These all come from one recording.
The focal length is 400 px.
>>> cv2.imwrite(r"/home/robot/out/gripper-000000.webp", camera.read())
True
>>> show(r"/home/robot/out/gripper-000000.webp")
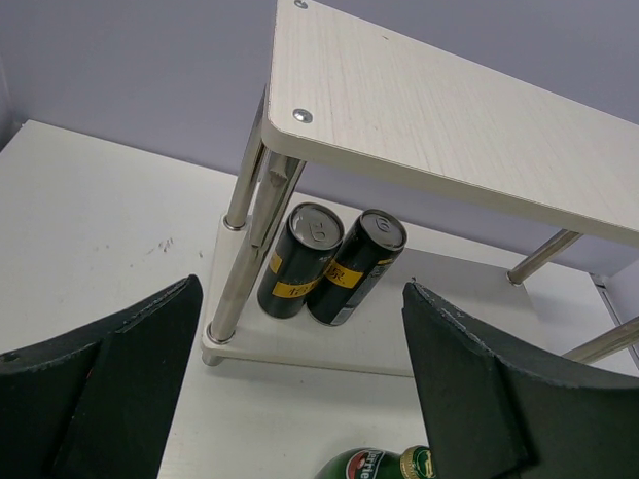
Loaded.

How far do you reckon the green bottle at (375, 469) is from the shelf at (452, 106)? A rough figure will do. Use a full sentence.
The distance of the green bottle at (375, 469) from the shelf at (452, 106) is about 31cm.
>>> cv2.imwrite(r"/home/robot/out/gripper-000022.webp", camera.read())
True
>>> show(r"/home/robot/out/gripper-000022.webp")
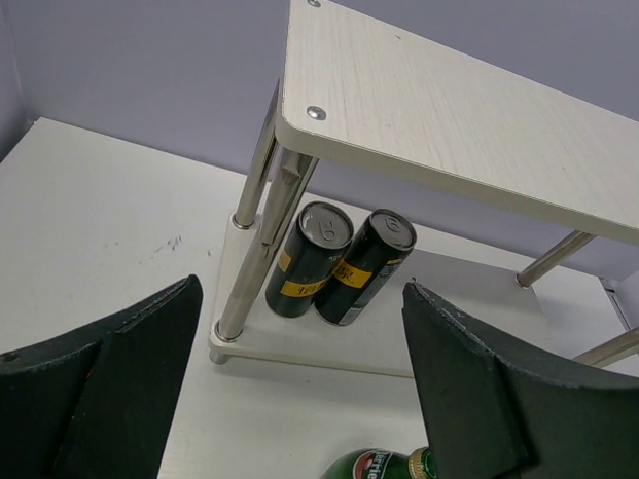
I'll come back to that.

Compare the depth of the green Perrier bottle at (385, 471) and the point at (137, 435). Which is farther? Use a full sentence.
Of the two, the green Perrier bottle at (385, 471) and the point at (137, 435), the farther is the green Perrier bottle at (385, 471).
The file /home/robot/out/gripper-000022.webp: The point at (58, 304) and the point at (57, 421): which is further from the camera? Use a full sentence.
Between the point at (58, 304) and the point at (57, 421), the one lying at greater depth is the point at (58, 304).
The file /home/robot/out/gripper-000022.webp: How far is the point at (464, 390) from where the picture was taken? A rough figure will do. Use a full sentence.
From where the picture was taken, the point at (464, 390) is about 9cm away.
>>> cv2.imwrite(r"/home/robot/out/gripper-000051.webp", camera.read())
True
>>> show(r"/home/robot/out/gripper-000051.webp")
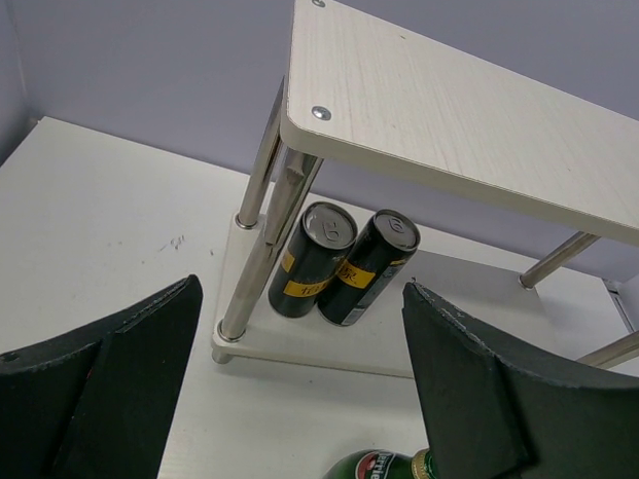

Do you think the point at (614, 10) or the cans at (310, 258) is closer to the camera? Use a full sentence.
Comparing the point at (614, 10) and the cans at (310, 258), the smaller distance from the camera belongs to the cans at (310, 258).
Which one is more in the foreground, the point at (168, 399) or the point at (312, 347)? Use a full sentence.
Comparing the point at (168, 399) with the point at (312, 347), the nearer to the camera is the point at (168, 399).
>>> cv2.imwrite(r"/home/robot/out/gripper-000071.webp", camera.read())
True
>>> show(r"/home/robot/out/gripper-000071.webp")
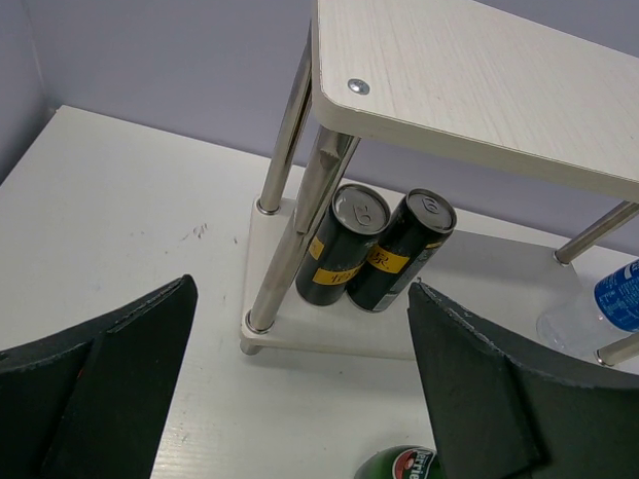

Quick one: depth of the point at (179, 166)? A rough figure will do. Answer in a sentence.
The camera's distance to the point at (179, 166) comes out to 60cm.
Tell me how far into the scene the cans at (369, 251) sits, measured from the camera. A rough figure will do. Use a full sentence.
From where the picture was taken, the cans at (369, 251) are about 37cm away.
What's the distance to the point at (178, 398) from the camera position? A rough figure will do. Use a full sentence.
The point at (178, 398) has a depth from the camera of 41cm.
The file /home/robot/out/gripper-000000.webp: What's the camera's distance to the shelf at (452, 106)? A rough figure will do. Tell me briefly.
From the lens, the shelf at (452, 106) is about 31cm away.
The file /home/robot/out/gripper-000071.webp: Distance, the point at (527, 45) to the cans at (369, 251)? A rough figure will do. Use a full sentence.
A straight line from the point at (527, 45) to the cans at (369, 251) would be 21cm long.
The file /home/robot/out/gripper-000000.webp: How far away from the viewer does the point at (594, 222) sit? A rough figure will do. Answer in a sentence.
The camera's distance to the point at (594, 222) comes out to 28cm.
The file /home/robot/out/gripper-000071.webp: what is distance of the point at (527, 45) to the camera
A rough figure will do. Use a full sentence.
Relative to the camera, the point at (527, 45) sits at a depth of 31cm.
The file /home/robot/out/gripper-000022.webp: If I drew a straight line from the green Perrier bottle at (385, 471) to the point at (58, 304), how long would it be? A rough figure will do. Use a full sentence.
Between the green Perrier bottle at (385, 471) and the point at (58, 304), the distance is 39cm.
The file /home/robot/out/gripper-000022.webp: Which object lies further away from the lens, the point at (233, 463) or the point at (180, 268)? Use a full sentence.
Comparing the point at (233, 463) with the point at (180, 268), the object at greater depth is the point at (180, 268).
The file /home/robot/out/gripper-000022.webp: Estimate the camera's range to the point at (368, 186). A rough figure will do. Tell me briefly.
The camera is separated from the point at (368, 186) by 71cm.
